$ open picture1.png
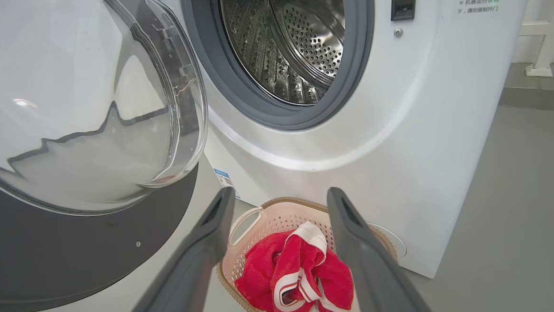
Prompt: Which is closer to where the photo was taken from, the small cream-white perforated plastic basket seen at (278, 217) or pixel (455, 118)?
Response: Pixel (455, 118) is the nearer one.

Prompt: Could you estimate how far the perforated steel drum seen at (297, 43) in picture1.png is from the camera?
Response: Depth: 73.0 centimetres.

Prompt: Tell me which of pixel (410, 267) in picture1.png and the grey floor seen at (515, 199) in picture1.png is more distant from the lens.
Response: The grey floor seen at (515, 199) in picture1.png, I'd say.

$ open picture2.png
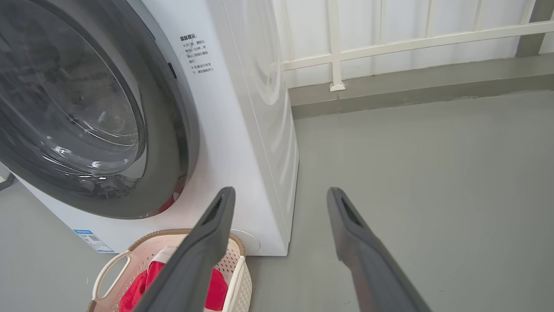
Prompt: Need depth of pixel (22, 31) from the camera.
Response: Looks like 32.7 centimetres.

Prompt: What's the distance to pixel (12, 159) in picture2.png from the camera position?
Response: About 44.9 centimetres from the camera.

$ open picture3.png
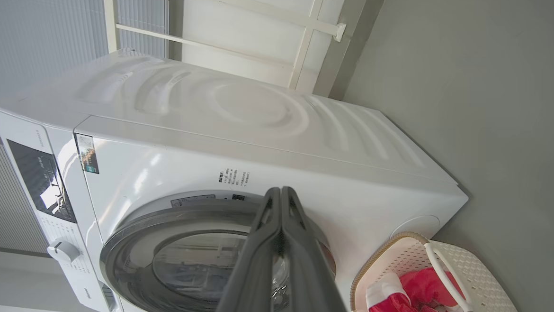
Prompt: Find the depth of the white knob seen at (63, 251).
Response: 41.7 centimetres, roughly.

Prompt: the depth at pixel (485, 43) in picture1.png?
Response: I'd estimate 21.3 centimetres.

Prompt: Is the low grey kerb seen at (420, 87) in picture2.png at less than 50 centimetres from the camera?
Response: no

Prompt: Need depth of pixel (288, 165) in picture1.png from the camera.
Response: Pixel (288, 165) in picture1.png sits about 49.5 centimetres away.

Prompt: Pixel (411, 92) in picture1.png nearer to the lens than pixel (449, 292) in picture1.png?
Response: yes

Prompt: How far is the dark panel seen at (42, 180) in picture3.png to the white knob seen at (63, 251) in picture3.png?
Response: Estimated: 16.3 centimetres.

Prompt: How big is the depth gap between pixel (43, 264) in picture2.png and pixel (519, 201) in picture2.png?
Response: Close to 16.3 centimetres.

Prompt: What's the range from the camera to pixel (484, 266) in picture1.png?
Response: Approximately 45.2 centimetres.

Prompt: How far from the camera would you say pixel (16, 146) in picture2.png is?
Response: Roughly 44.5 centimetres from the viewpoint.

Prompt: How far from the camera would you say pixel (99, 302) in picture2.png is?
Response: Approximately 43.4 centimetres.

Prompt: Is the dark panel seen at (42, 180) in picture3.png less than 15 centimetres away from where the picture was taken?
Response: no

